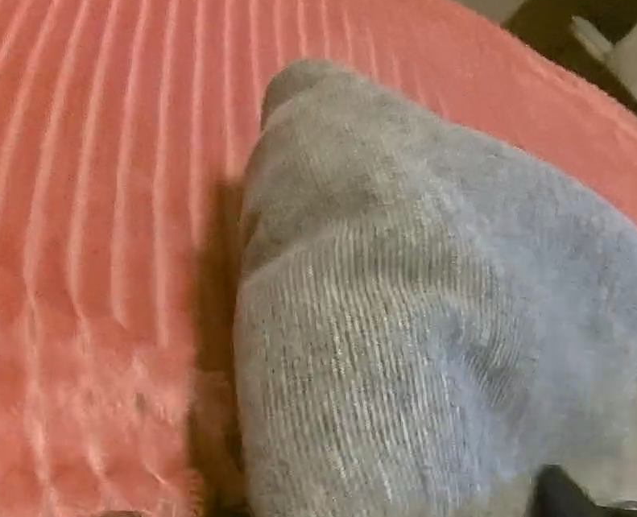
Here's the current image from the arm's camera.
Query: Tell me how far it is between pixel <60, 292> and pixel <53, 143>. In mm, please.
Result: approximately 51 mm
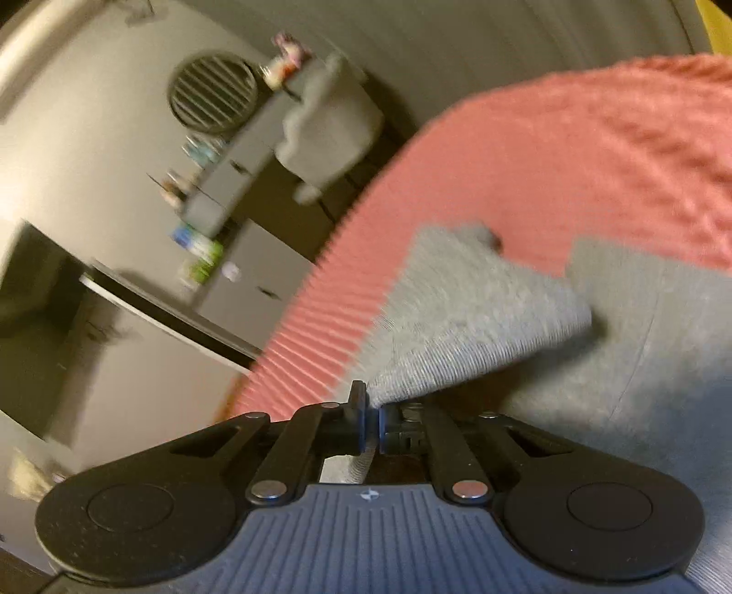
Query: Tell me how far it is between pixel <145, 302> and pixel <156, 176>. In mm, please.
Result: approximately 586 mm
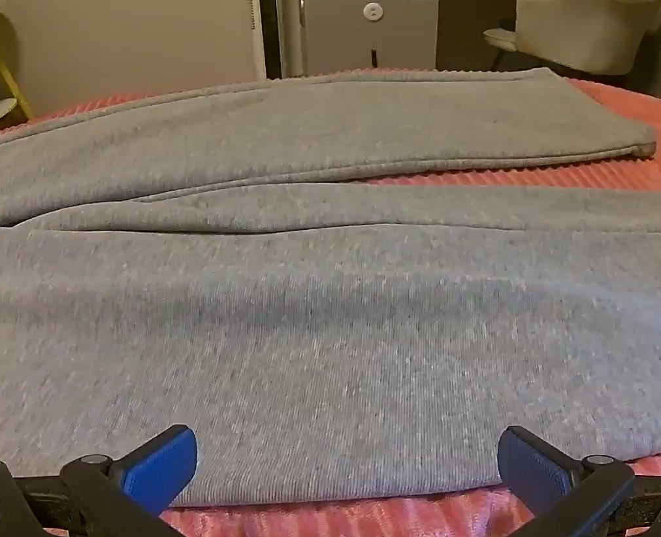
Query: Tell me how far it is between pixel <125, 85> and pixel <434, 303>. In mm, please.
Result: approximately 1966 mm
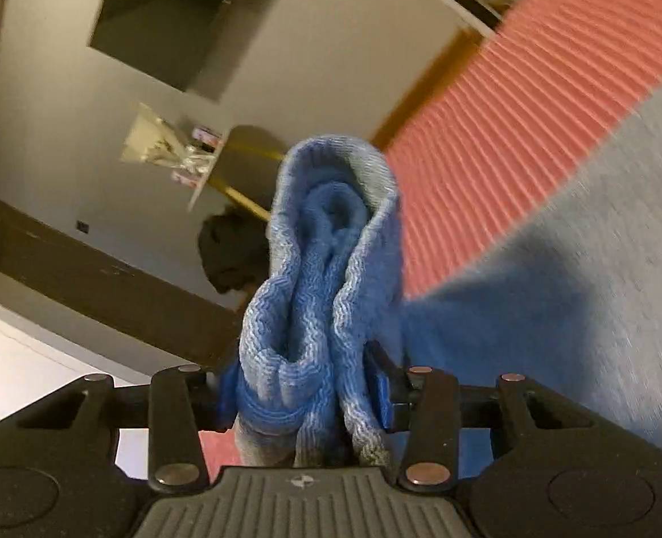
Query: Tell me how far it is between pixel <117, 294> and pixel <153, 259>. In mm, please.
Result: approximately 570 mm
